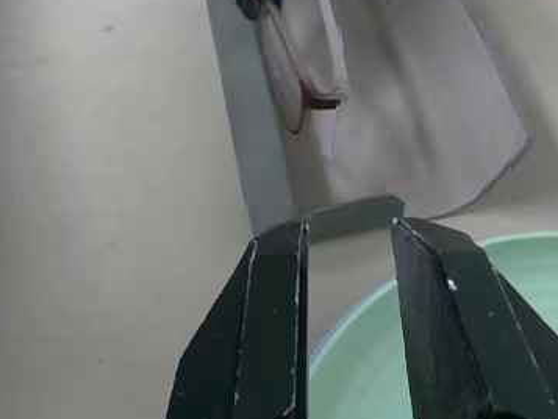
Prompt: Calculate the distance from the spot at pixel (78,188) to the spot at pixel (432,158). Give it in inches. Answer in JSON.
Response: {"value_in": 5.1}

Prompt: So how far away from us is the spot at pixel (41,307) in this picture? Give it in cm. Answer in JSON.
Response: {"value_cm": 20.5}

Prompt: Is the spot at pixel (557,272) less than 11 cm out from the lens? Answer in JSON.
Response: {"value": false}

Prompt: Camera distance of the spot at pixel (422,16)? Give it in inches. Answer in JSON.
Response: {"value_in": 9.6}

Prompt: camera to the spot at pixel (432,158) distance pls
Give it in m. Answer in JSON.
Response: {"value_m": 0.223}

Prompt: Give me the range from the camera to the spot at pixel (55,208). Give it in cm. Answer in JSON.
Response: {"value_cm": 22.0}

